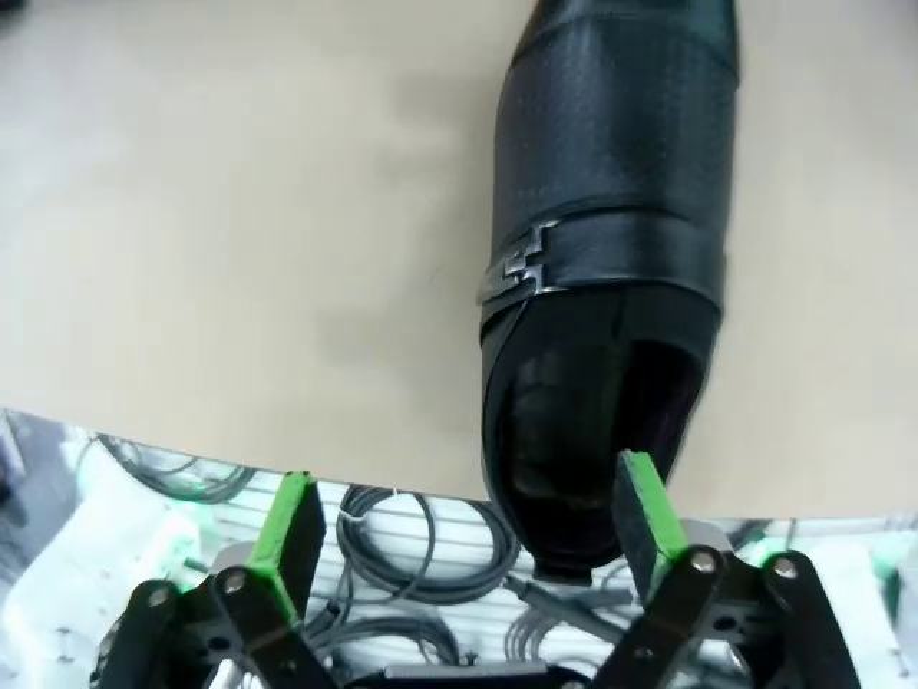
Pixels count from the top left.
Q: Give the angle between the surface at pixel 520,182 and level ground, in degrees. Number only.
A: 58
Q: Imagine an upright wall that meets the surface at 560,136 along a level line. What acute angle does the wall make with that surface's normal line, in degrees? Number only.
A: 40
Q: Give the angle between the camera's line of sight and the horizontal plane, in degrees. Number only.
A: 65
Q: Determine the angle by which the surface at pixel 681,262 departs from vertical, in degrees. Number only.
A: 53
